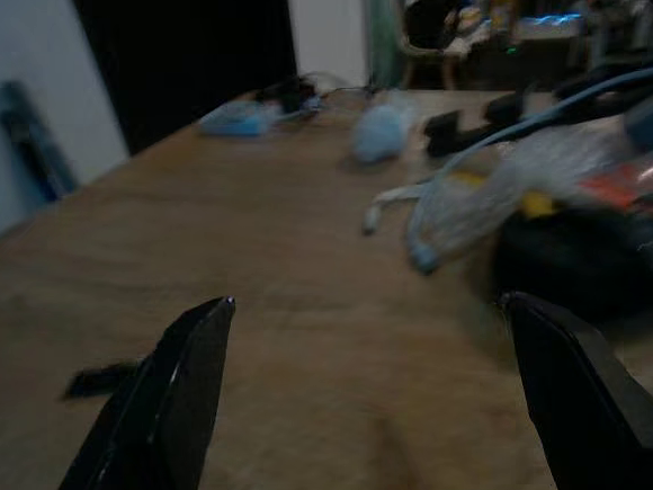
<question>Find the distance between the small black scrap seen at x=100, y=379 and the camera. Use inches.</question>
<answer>8.6 inches</answer>
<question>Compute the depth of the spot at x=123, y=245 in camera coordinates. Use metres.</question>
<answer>0.332 metres</answer>
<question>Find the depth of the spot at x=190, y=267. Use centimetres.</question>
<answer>29.3 centimetres</answer>
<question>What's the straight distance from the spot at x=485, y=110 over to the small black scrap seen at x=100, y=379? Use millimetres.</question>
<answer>323 millimetres</answer>
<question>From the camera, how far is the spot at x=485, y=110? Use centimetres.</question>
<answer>36.7 centimetres</answer>
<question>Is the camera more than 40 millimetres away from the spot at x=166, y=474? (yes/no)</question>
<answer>yes</answer>
